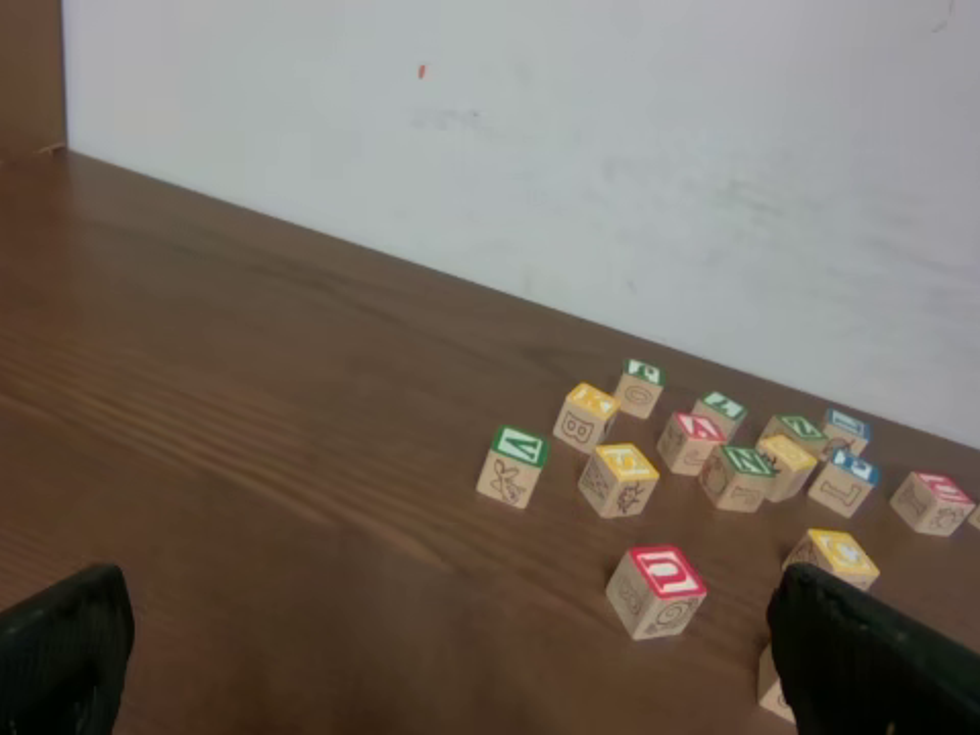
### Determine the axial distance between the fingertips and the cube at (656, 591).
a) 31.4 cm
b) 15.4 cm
b)

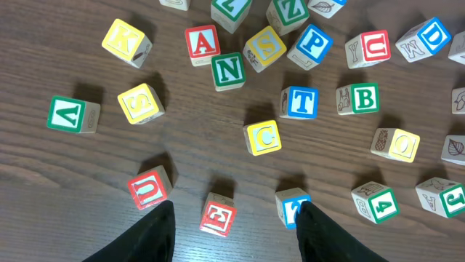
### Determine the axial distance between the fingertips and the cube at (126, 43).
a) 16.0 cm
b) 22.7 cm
a)

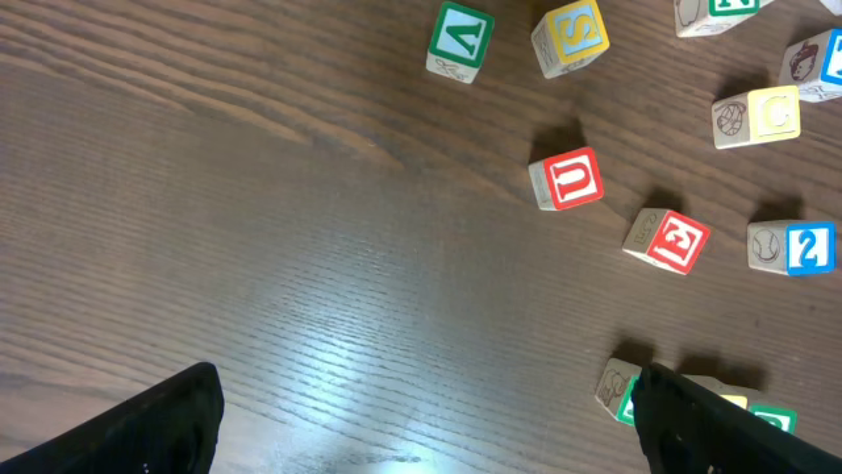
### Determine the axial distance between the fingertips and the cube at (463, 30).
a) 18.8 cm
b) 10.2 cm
a)

